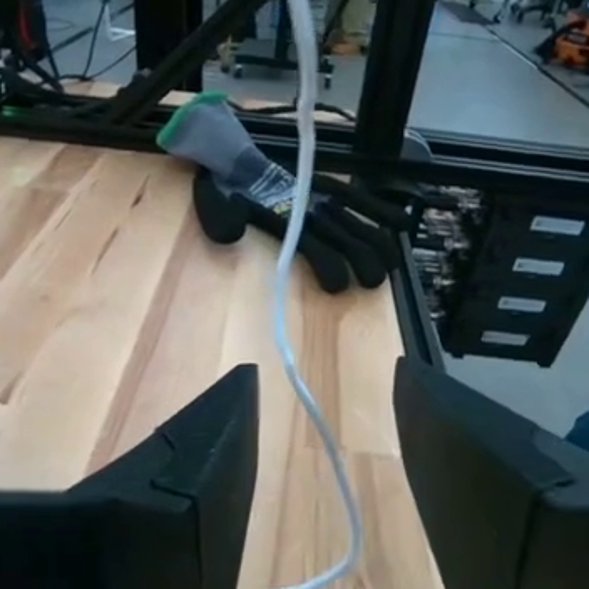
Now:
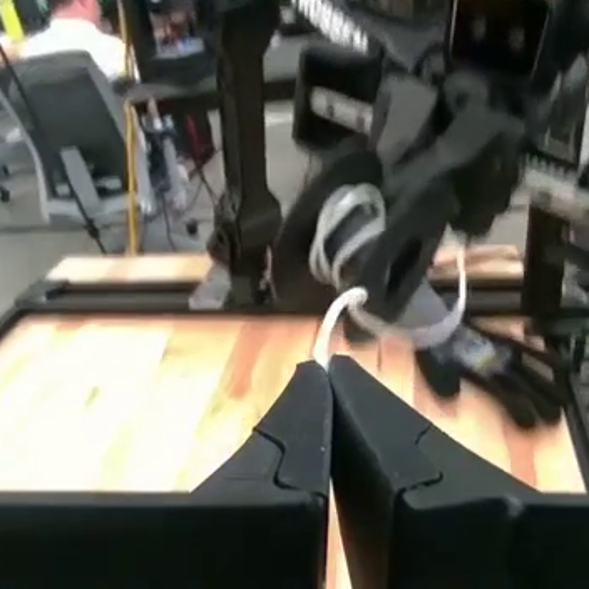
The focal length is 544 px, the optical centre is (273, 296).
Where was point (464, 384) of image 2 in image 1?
[252, 231]
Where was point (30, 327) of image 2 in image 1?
out of view
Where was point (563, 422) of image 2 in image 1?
[387, 289]
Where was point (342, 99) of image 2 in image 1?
out of view
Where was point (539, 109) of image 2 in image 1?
out of view
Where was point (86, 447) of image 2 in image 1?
out of view
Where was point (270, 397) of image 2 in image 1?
out of view
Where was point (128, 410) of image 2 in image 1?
out of view
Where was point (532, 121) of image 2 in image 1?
out of view
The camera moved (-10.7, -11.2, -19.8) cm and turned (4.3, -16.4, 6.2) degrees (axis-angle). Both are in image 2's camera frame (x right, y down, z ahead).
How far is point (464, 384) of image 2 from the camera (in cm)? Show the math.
Same point in image 1: (252, 231)
Lens distortion: small
With the camera's turn undone = (252, 231) rotated by (-4.3, 16.4, -6.2) degrees = (405, 265)
Disparity in y = 265 - 384 = -119 px
Pixels from centre = 265 - 296 = -31 px
Depth = (focal length * move down - pixels from centre * move ahead) / disparity = (544 * (-11.2) - (-31) * (-19.8)) / (-119) = (-6092.8 - 613.8) / (-119) = -6706.6 / (-119) = 56.4 cm
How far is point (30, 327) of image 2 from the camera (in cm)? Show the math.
Same point in image 1: out of view, so can't triangulate
Estimated depth ~ 79.5 cm
